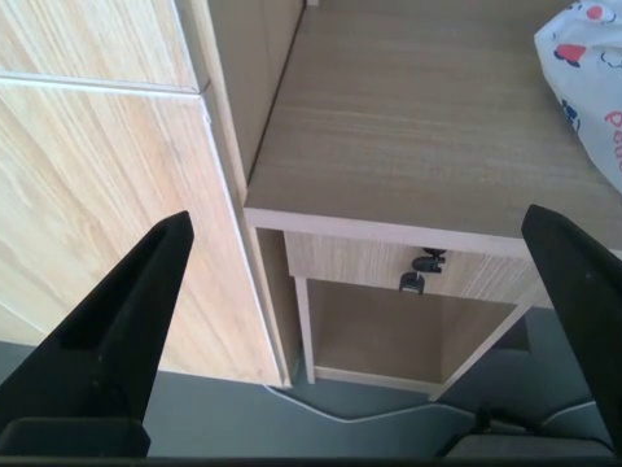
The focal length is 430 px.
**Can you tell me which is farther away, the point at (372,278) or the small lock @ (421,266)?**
the point at (372,278)

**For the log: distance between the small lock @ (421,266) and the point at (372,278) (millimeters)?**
80 millimeters

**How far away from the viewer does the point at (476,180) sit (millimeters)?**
392 millimeters

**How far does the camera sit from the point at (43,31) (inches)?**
10.5 inches

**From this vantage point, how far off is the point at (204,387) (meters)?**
0.976 meters

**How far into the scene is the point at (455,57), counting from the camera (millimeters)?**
500 millimeters

